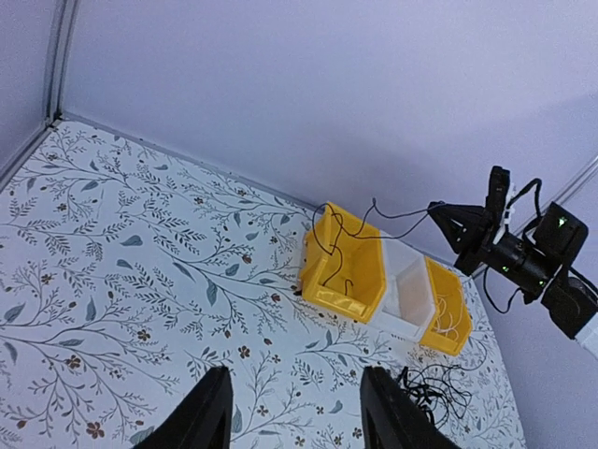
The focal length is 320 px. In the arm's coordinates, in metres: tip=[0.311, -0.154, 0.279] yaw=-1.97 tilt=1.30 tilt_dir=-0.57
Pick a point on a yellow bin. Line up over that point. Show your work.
Yellow bin: pixel (358, 306)
Spot straight below the gripper: (158, 435)
Offset right in the picture ≈ 0.249 m
Offset up in the picture ≈ 0.220 m
Picture right, in the arm's axes = (cos(yaw), sin(yaw)) = (cos(-1.97), sin(-1.97)) = (-0.389, -0.921)
Picture up, in the arm's axes = (-sin(yaw), cos(yaw)) = (0.921, -0.389)
Move = offset right · picture right + offset up · picture up = 0.249 · (-0.389, -0.921) + 0.220 · (0.921, -0.389) = (0.106, -0.315) m
Goal = tip + move = (0.311, -0.154) + (0.106, -0.315) = (0.417, -0.469) m
Length of the move = √(0.106² + (-0.315)²) = 0.332 m
Lined up already (within 0.02 m)? 0.332 ≥ 0.02, so no
